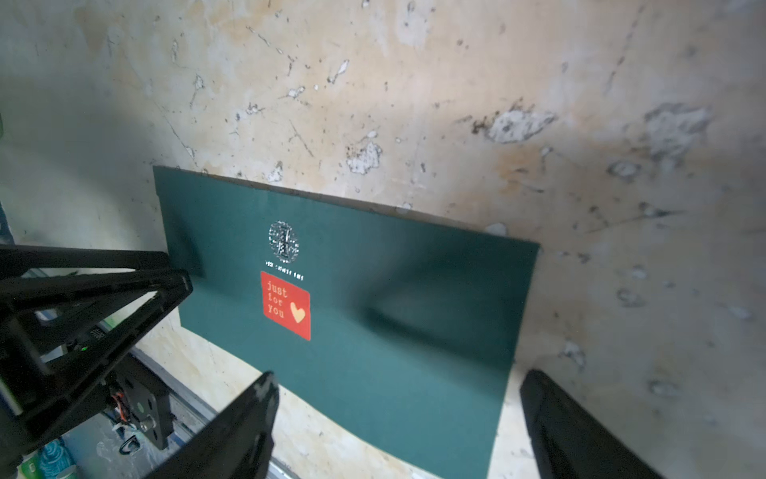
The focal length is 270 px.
How far does the hand have to reach forward to get level with the dark green envelope near 416,290?
The axial distance from the jaws to the dark green envelope near 416,290 is 0.9 inches.

Tell me the horizontal and vertical moves to align the end effector with the dark green envelope near 416,290.
The horizontal and vertical correction to target the dark green envelope near 416,290 is 0.4 inches right and 0.9 inches up.

